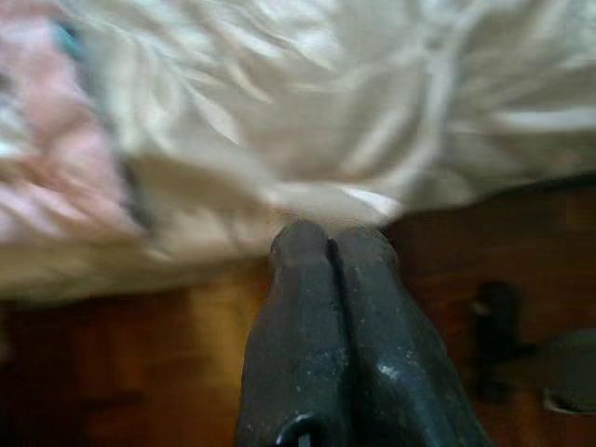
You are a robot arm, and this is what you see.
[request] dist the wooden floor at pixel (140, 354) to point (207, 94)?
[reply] 78.4 cm
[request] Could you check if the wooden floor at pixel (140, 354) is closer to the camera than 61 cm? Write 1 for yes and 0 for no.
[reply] 0
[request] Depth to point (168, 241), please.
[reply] 26.9 cm
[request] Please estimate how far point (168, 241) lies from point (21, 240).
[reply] 9.3 cm
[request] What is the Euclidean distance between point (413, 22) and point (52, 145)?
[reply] 24.6 cm
